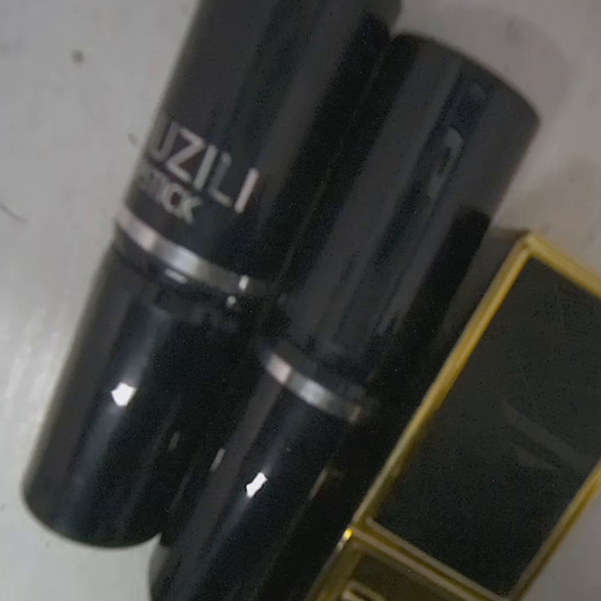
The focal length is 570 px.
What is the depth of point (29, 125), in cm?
8.2
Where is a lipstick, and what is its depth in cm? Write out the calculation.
Pixel: (297, 4)
Opposite edges: (131, 185), (291, 246)
Size in the image = √((291 − 131)² + (246 − 185)²) = 171 px
True size ≈ 2.0 cm
Distance = focal length × true size / size in the image = 570 × 2.0 / 171 = 6.7 cm
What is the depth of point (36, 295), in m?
0.087
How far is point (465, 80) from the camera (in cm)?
6.5
